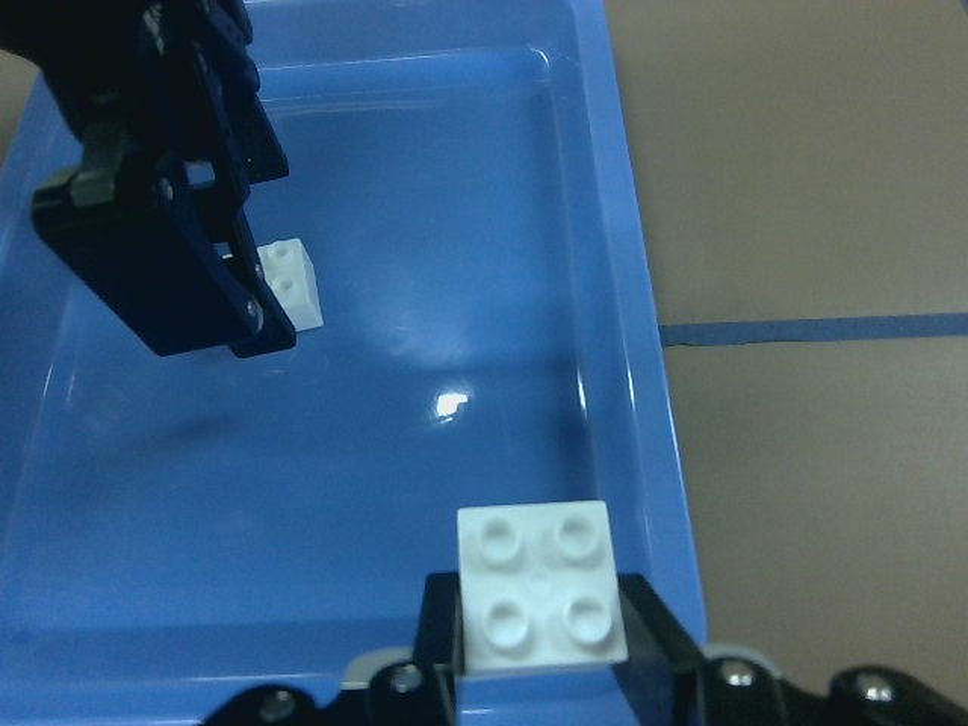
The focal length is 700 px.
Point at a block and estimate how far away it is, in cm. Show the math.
Location: (539, 586)
Endpoints: (535, 506), (546, 667)
Apparent size = √((546 − 535)² + (667 − 506)²) = 161 px
Actual size ≈ 3.2 cm
Distance = focal length × actual size ÷ apparent size = 700 × 3.2 ÷ 161 = 13.9 cm
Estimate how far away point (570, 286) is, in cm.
28.9
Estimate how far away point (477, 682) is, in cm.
20.8
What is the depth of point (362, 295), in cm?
29.4
